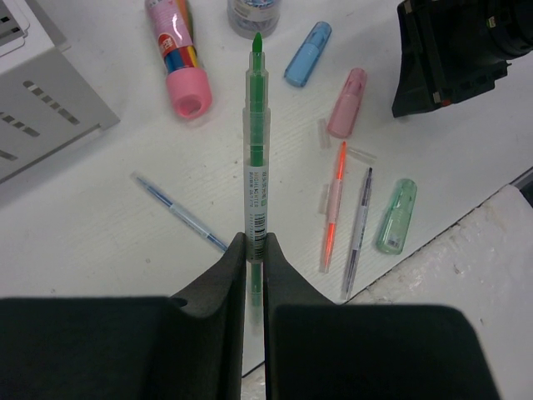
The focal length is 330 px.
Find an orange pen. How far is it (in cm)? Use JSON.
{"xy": [336, 189], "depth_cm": 35.0}
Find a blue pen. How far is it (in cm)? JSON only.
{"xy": [298, 71], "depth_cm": 35.4}
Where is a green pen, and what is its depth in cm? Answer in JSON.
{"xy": [256, 112], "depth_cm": 11.4}
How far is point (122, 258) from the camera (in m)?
0.322
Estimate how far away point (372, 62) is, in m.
0.382
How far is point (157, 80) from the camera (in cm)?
35.1
